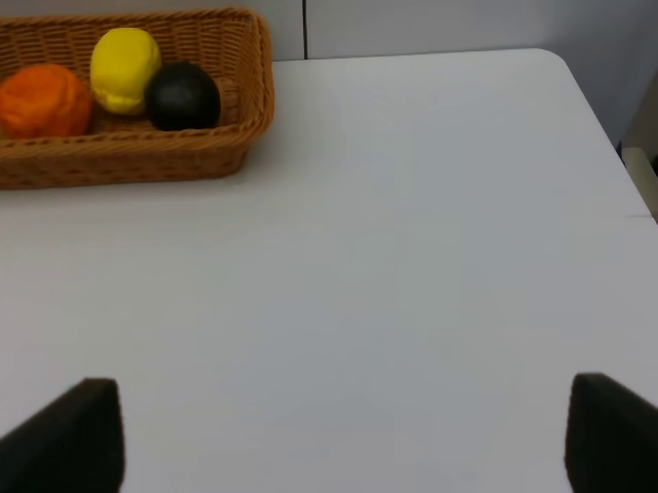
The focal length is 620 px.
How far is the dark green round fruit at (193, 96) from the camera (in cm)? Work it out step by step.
Actual size ≈ 6.0 cm
Edge pixels: (146, 96), (219, 96)
Size in pixels = 219 - 146 = 73 px
Depth = focal length · actual size / size in pixels = 620 · 6.0 / 73 = 51.0 cm
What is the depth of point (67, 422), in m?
0.098
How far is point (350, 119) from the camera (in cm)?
58.9
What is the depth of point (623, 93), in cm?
72.7
